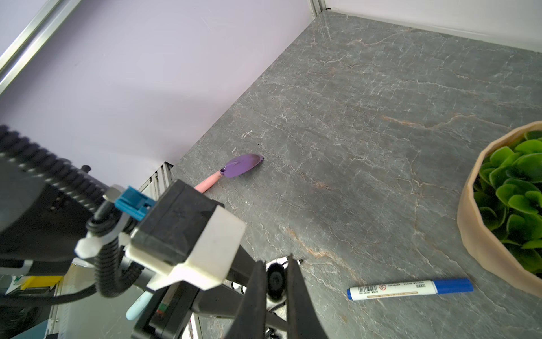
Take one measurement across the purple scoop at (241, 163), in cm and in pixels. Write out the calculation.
True size ≈ 10.0 cm
Opposite edges: (222, 173), (259, 155)
Size in the image = √((259 − 222)² + (173 − 155)²) = 41 px
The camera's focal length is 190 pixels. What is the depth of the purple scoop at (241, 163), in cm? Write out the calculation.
Distance from the camera = focal length × true size ÷ size in the image = 190 × 10.0 ÷ 41 = 46.3 cm
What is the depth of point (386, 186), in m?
0.307
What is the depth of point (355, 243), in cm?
29.5
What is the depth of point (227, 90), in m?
0.623
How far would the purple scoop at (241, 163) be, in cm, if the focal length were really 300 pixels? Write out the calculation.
Distance from the camera = focal length × true size ÷ size in the image = 300 × 10.0 ÷ 41 = 73.2 cm
